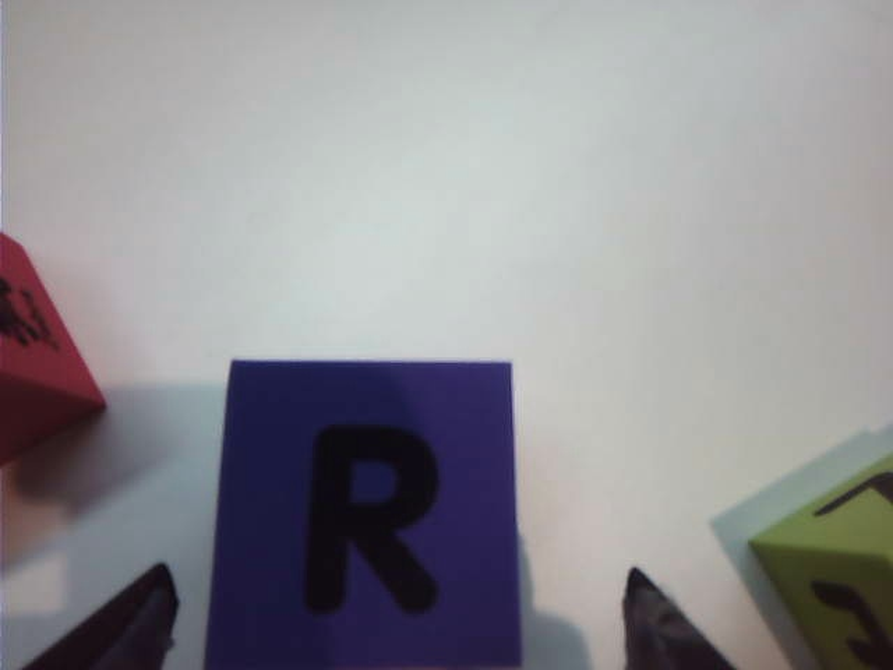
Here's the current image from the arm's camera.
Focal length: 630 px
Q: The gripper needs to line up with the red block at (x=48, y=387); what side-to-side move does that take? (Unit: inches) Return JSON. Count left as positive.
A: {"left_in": 3.1}
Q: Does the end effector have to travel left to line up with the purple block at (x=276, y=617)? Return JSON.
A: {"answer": true}
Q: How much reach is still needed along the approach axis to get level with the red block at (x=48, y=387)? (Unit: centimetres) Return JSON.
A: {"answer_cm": 4.7}
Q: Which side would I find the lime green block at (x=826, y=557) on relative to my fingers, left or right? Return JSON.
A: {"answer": "right"}
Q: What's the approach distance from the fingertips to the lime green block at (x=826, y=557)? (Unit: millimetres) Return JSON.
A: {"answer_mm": 27}
